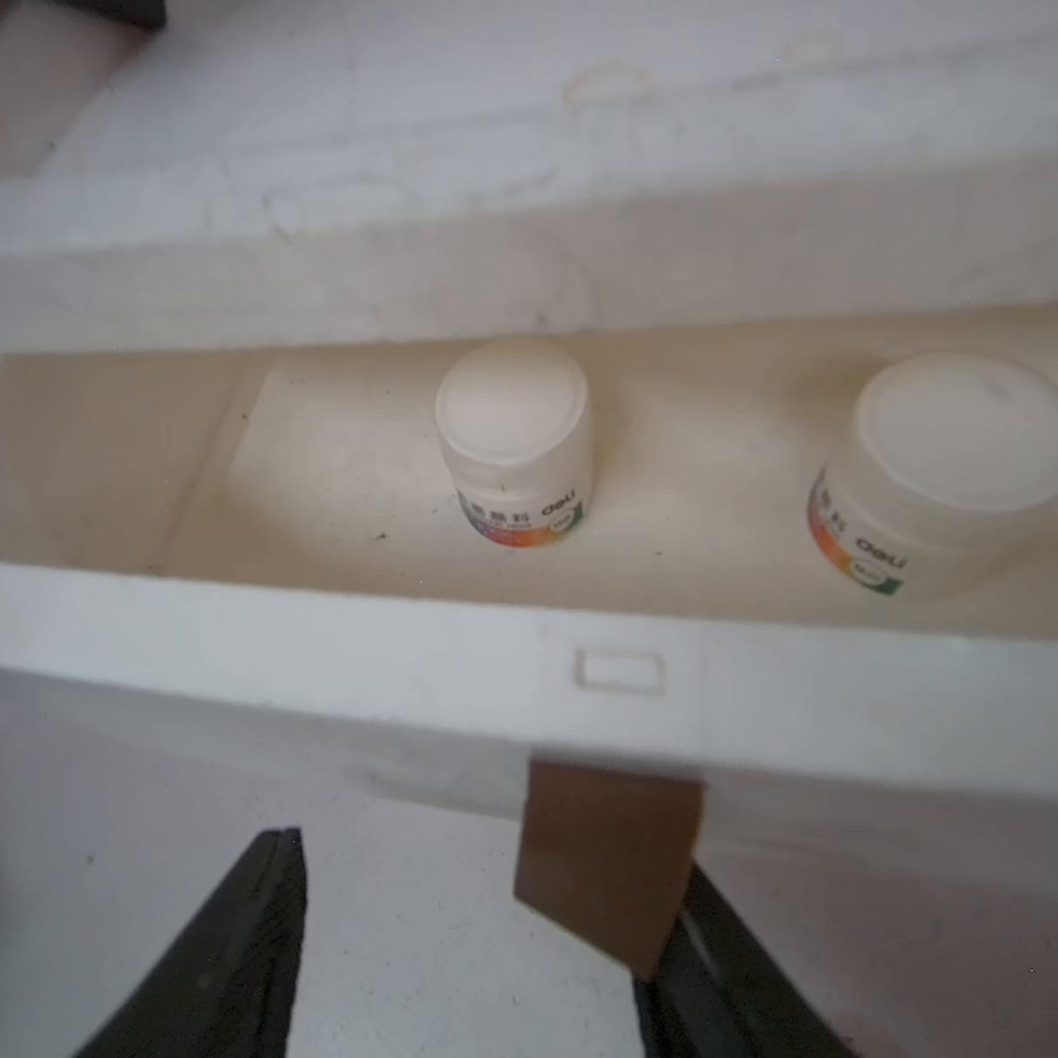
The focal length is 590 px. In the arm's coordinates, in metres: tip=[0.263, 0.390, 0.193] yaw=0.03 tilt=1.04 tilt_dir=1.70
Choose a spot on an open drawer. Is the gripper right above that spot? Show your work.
Open drawer: pixel (298, 659)
Where the gripper would land: (556, 910)
Error right in the image ≈ -0.019 m
Error up in the image ≈ 0.021 m
Image right, in the arm's axes = (cos(yaw), sin(yaw)) = (cos(0.03), sin(0.03)) = (1.000, 0.030)
Image up, in the arm's axes = (-sin(yaw), cos(yaw)) = (-0.030, 1.000)
Move = error right × image right + error up × image up = -0.019 × (1.000, 0.030) + 0.021 × (-0.030, 1.000) = (-0.020, 0.020) m
New position = tip + move = (0.263, 0.390) + (-0.020, 0.020) = (0.243, 0.410) m
Distance to move = √((-0.020)² + 0.020²) = 0.028 m
Lined up (within 0.02 m)? 0.028 ≥ 0.02, so no
